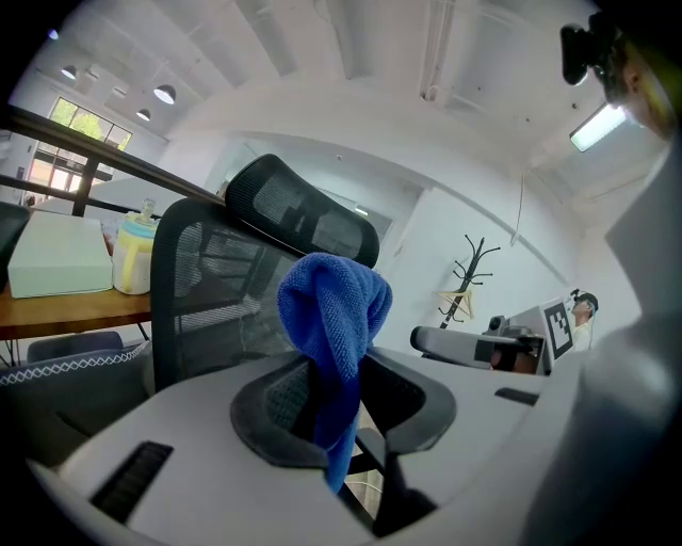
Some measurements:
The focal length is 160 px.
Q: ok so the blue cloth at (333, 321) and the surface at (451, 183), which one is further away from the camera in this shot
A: the surface at (451, 183)
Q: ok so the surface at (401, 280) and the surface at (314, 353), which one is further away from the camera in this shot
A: the surface at (401, 280)
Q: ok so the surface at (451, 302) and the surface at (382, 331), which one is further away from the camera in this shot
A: the surface at (382, 331)
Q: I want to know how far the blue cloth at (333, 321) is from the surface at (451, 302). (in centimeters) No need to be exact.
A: approx. 145 cm
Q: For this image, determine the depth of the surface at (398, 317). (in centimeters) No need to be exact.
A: approx. 142 cm
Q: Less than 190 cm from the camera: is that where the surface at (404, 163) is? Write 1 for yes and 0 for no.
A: 1
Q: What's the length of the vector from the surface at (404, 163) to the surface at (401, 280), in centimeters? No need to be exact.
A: approx. 119 cm
